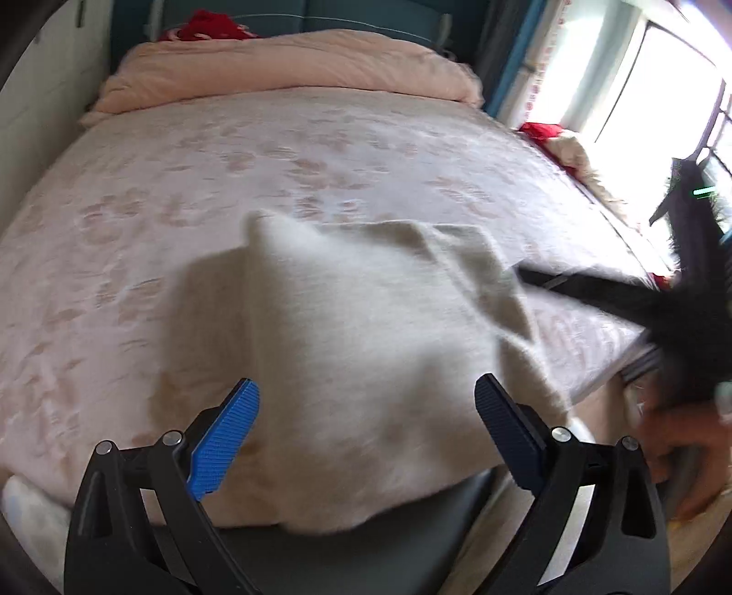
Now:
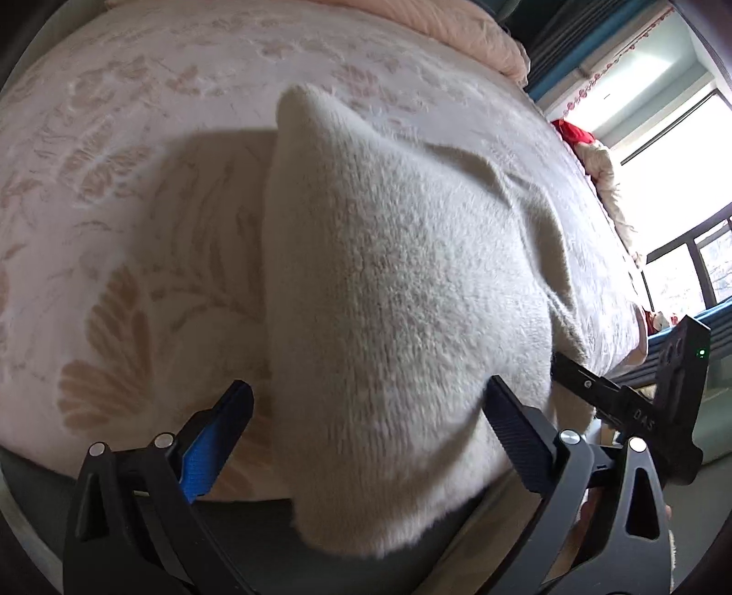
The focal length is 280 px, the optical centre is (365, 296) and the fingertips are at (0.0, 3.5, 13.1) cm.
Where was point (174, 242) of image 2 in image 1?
[195, 348]
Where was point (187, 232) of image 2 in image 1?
[202, 339]
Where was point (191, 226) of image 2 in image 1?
[204, 335]
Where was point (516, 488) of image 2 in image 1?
[512, 487]
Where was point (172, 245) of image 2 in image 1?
[194, 350]
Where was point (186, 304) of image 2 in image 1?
[211, 389]
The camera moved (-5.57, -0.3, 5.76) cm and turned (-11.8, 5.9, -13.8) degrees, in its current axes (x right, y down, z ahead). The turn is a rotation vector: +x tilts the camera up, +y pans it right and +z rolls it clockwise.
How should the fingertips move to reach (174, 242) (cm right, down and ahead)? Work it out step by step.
Match in image 1: (195, 348)
Lens distortion: too large to triangulate
Depth by eye ≈ 13.8 cm
Right of the camera ≈ -11.5 cm
Down from the camera ≈ -3.3 cm
From the fingertips = (right, down, depth) - fingertips = (-11.5, -3.3, 13.8) - (0.0, 3.5, 13.1) = (-11.5, -6.8, 0.7) cm
Would closing now pinch that exact spot? no
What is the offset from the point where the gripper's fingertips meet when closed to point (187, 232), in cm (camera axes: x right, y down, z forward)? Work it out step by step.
Match in image 1: (202, 339)
Lens distortion: too large to triangulate
Depth by eye ≈ 14.4 cm
Right of the camera ≈ -11.0 cm
Down from the camera ≈ -4.0 cm
From the fingertips = (right, down, depth) - fingertips = (-11.0, -4.0, 14.4) - (0.0, 3.5, 13.1) = (-11.0, -7.5, 1.3) cm
Would closing now pinch that exact spot? no
